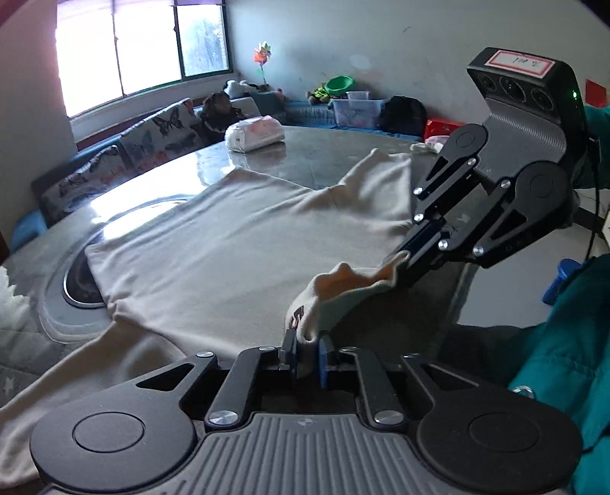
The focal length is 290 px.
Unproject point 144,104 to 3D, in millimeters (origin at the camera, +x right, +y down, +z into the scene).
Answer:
(-1525, -1546, 2015)

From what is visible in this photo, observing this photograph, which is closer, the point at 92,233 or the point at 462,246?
the point at 462,246

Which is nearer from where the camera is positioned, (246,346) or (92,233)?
(246,346)

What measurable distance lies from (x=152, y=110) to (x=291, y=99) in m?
1.388

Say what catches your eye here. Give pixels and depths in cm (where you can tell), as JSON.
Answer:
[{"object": "grey marble table", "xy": [305, 152], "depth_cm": 53.7}, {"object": "white packet", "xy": [254, 133], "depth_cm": 57.7}, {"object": "teal sleeve", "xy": [564, 343]}, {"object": "round recessed burner", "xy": [80, 282], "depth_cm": 26.6}, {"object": "cream shirt", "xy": [236, 236], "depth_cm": 29.2}]

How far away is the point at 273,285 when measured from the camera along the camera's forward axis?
22.4 centimetres

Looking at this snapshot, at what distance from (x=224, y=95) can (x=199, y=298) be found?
2149 millimetres

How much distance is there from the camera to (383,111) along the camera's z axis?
185.2cm

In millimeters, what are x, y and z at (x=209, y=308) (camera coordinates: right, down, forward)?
(-74, 31, 206)

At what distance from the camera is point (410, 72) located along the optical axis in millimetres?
1706

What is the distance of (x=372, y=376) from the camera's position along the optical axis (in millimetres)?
82

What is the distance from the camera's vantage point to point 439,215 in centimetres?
19.4

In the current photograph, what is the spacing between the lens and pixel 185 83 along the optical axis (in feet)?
7.405

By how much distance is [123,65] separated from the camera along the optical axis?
1.735 meters

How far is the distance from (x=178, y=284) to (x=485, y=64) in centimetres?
30.7

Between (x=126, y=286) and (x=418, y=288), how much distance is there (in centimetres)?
27.1

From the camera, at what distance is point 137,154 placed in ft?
4.993

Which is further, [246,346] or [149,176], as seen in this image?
[149,176]
